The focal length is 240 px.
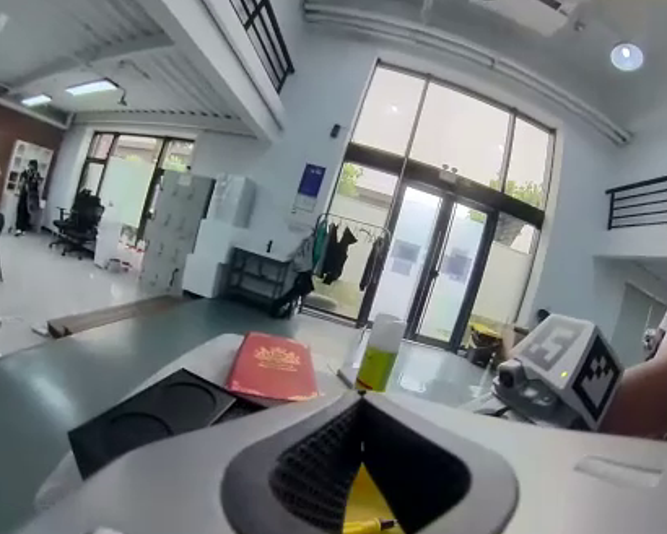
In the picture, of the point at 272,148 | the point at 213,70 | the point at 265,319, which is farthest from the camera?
the point at 272,148

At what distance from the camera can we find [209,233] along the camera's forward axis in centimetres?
306.0

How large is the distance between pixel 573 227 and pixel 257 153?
203.97 inches

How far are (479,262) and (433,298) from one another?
3.045 ft

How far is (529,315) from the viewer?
3.09 m

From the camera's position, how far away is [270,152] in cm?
342.7

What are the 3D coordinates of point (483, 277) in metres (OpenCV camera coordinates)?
(2.370, 0.164, 3.454)

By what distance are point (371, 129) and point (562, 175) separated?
10.782 ft

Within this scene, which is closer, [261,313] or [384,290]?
[261,313]

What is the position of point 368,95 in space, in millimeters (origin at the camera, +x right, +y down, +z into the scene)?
(527, -2847, 3556)

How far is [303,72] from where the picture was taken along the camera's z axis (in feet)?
11.00

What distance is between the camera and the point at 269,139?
10.700ft

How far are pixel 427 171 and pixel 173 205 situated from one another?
12.398ft

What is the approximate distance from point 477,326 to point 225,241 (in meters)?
3.88

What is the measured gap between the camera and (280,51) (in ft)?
9.41

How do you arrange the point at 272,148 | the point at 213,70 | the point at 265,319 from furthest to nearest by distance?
the point at 272,148 > the point at 265,319 > the point at 213,70

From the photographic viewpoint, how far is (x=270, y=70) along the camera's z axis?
114.45 inches

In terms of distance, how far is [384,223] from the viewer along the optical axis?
3.60m

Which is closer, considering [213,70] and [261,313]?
[213,70]

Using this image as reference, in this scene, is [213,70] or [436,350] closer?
[213,70]

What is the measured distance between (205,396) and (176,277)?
11.506 ft

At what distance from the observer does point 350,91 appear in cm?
330.7

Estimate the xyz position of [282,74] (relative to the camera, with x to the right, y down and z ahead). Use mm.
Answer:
(-834, -2934, 3188)
